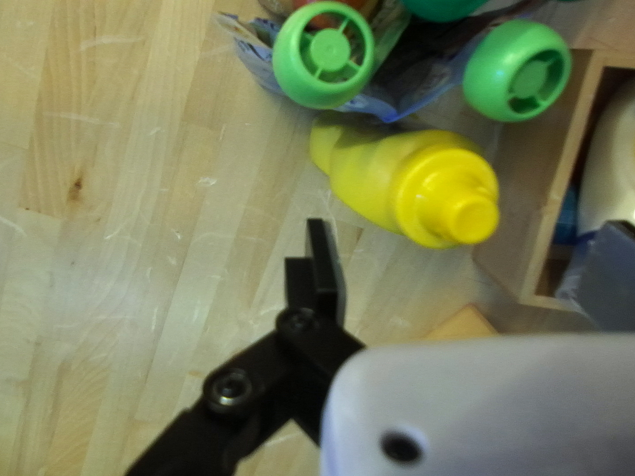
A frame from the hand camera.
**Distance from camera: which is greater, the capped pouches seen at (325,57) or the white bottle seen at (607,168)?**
The white bottle.

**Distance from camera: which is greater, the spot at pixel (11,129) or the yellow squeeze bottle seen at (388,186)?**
The spot at pixel (11,129).

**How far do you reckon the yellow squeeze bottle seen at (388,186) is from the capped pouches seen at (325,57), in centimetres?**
About 5.9 cm.

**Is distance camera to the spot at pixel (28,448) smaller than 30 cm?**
No.

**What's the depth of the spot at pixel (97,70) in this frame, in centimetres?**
About 26.5 cm.

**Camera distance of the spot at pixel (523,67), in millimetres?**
About 154 mm.

